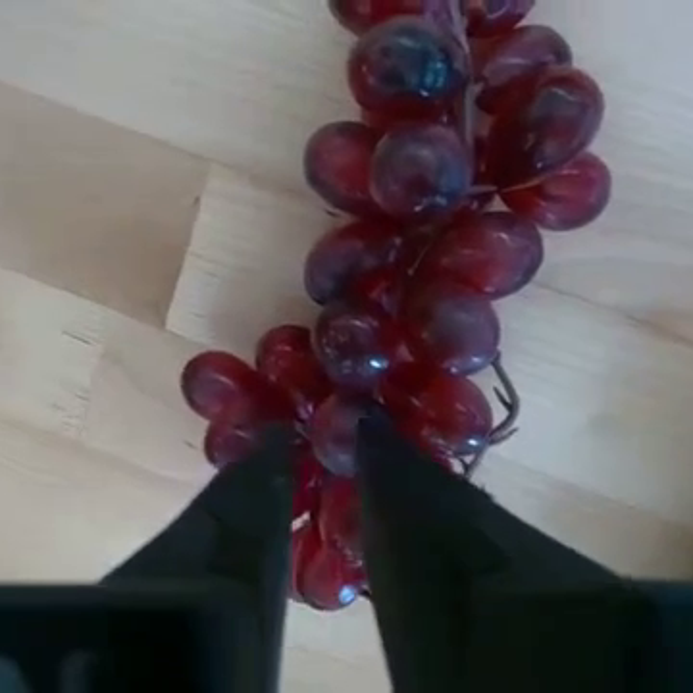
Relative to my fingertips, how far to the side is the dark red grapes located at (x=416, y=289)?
2.0 centimetres to the right.
